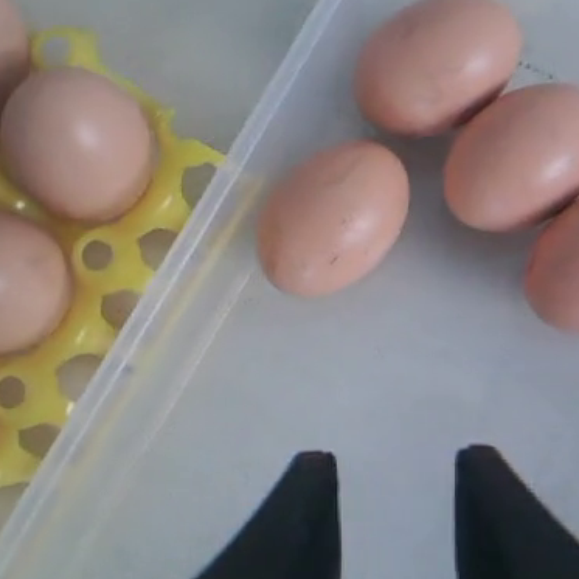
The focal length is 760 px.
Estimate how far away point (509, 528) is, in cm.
9.0
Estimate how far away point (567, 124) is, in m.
0.236
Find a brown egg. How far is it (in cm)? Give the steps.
Location: (334, 213)
Edges: (271, 280), (395, 156)
Size in the image = √((395 - 271)² + (280 - 156)²) = 175 px
Real size ≈ 5.7 cm
Distance = focal length × real size / size in the image = 760 × 5.7 / 175 = 24.8 cm
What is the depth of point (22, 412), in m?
0.240
